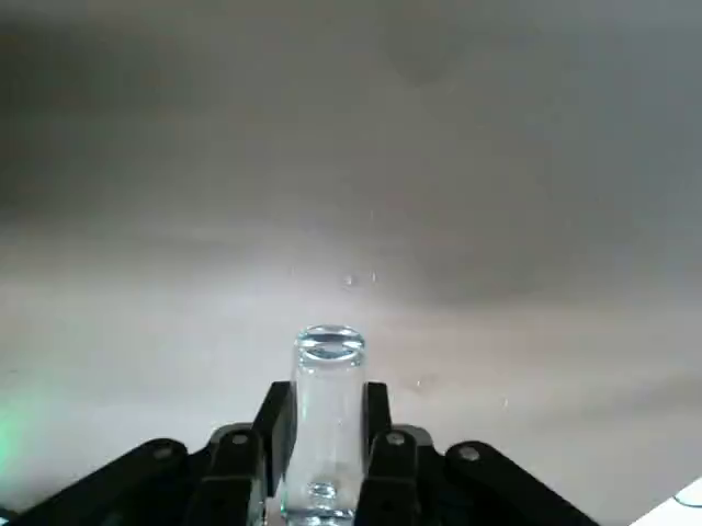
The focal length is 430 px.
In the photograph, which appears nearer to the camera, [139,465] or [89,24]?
[139,465]

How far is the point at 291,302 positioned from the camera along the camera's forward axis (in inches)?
10.95

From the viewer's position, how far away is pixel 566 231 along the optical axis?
22.7 centimetres

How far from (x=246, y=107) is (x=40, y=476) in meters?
0.591

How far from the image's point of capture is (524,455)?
41.0cm

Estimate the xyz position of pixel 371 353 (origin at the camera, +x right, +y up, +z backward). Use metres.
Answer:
(0.013, -0.062, -0.313)

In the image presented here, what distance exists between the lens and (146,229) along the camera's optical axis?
0.240m

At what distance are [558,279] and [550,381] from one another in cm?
11.3

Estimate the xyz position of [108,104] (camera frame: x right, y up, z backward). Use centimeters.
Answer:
(-11.1, 7.5, -19.1)

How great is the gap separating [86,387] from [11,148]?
0.789ft

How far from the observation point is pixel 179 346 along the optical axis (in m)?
0.320

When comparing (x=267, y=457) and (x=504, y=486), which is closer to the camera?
(x=504, y=486)

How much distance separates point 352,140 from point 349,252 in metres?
0.069

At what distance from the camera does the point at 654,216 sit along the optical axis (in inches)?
8.55

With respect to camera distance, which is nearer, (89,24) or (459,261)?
(89,24)

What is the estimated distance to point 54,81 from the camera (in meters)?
0.185

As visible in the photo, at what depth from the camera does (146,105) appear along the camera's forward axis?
0.191 metres

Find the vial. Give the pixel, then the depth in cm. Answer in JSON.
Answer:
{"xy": [327, 404], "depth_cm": 14.3}
